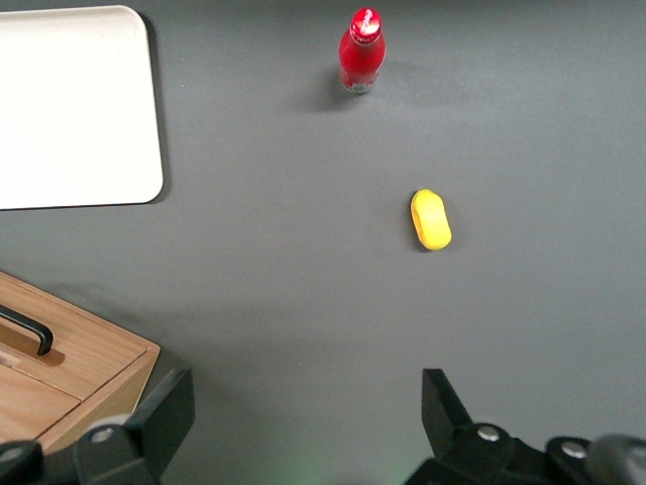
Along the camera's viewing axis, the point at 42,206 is 567 millimetres out.
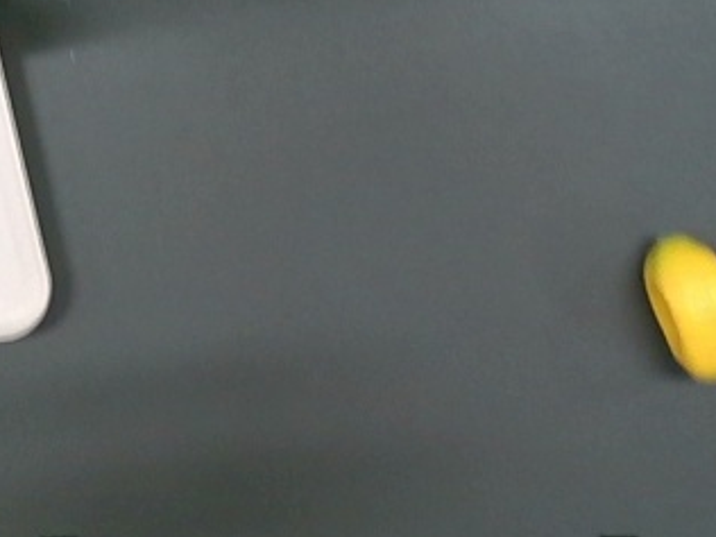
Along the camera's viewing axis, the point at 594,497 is 538 millimetres out.
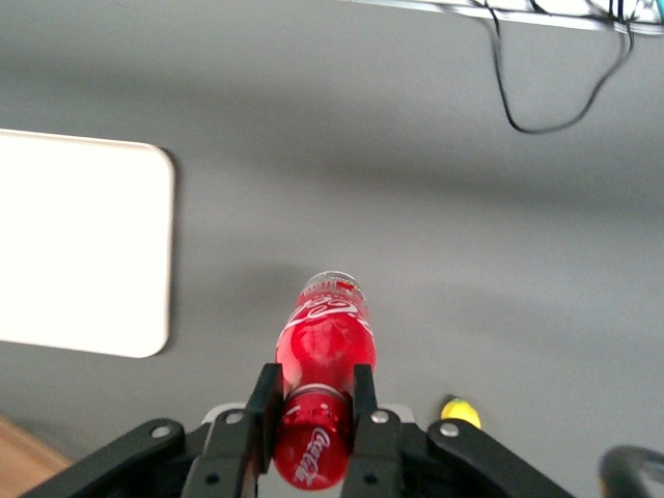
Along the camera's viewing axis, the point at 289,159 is 468 millimetres out.
